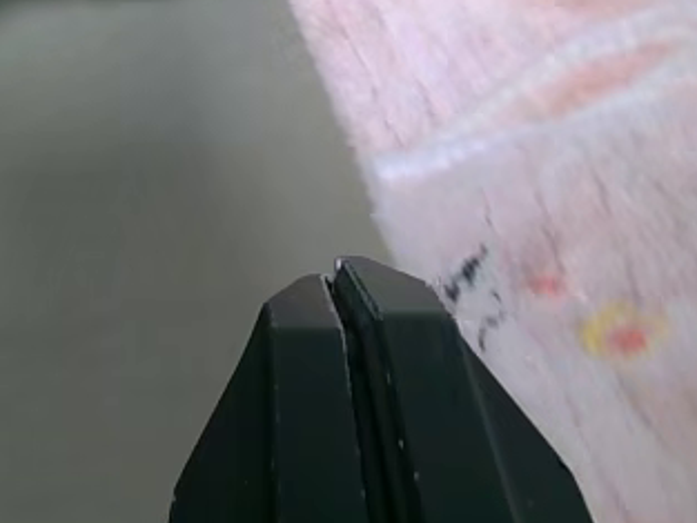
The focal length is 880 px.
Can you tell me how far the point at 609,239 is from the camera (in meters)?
0.195

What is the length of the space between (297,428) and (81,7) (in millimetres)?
351

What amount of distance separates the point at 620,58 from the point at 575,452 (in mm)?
105

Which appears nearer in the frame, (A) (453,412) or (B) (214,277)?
(A) (453,412)

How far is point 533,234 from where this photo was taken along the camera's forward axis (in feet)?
0.666

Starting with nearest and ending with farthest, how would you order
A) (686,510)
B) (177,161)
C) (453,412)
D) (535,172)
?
1. (453,412)
2. (686,510)
3. (535,172)
4. (177,161)

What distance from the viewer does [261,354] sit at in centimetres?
7.5

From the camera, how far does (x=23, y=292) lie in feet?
0.859

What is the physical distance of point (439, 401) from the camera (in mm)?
70

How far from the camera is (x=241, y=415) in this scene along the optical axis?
7.1 centimetres

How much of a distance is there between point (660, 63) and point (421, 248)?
73 mm

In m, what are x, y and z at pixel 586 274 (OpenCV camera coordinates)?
(0.050, 0.003, 0.193)

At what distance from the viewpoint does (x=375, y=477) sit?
0.216 ft

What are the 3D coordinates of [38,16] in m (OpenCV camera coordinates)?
(-0.140, -0.111, 0.384)

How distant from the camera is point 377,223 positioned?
9.15 inches

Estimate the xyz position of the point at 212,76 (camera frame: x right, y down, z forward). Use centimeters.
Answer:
(-4.8, -6.5, 30.5)

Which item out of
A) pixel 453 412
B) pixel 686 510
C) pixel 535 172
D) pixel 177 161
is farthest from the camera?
pixel 177 161

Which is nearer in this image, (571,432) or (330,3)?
(571,432)

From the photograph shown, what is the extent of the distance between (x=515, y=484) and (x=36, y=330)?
210mm

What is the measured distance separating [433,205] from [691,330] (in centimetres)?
6.7

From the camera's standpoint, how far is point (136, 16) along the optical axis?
352 millimetres

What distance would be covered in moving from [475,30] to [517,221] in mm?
77

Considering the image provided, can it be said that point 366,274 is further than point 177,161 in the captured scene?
No
